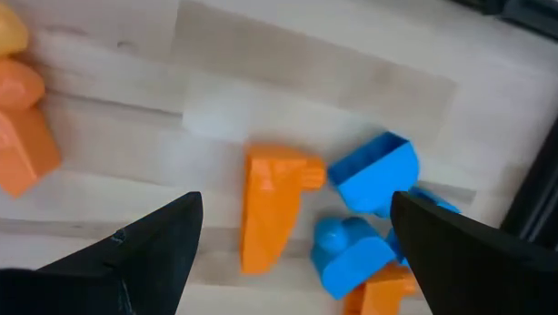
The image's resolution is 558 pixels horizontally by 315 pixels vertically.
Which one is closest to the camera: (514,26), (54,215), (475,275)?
(475,275)

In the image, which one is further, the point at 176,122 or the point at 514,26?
the point at 514,26

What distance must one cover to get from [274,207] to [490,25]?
8.75 inches

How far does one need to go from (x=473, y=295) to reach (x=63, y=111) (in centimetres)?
23.6

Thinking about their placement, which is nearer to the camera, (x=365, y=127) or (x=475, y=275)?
(x=475, y=275)

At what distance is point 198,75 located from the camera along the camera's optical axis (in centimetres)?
20.3

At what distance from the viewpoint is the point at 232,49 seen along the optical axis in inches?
7.96

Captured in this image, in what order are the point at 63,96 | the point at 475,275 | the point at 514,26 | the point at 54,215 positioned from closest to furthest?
the point at 475,275 < the point at 63,96 < the point at 54,215 < the point at 514,26

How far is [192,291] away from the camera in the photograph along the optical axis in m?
0.259

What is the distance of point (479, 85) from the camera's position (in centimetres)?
24.8

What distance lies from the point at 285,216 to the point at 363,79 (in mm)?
120

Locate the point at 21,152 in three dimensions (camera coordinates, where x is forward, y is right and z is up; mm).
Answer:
(169, -150, 3)

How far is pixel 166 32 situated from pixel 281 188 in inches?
5.09

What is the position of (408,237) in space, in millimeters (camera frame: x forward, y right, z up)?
(96, 42, -26)

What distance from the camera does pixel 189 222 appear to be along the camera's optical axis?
9.0cm

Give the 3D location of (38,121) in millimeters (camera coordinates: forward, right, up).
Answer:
(184, -152, 23)

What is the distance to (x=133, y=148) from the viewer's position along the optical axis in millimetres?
211

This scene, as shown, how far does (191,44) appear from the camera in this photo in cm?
19.6

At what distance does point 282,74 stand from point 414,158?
0.118 metres

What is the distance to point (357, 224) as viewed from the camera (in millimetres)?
255

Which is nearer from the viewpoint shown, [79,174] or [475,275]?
[475,275]

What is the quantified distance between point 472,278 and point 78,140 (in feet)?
0.756

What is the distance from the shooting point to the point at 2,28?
0.504 feet
